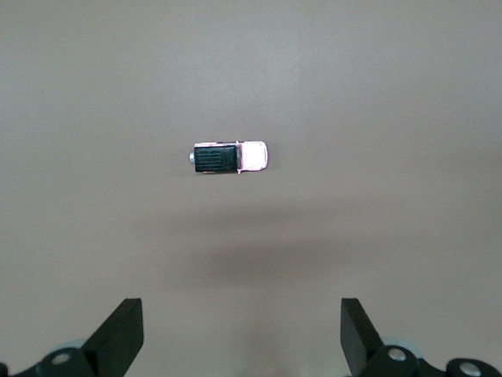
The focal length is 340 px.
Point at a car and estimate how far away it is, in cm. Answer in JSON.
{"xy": [212, 156], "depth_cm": 56.5}
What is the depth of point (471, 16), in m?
0.57
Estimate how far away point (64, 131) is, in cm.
59.8
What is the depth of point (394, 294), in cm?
64.8
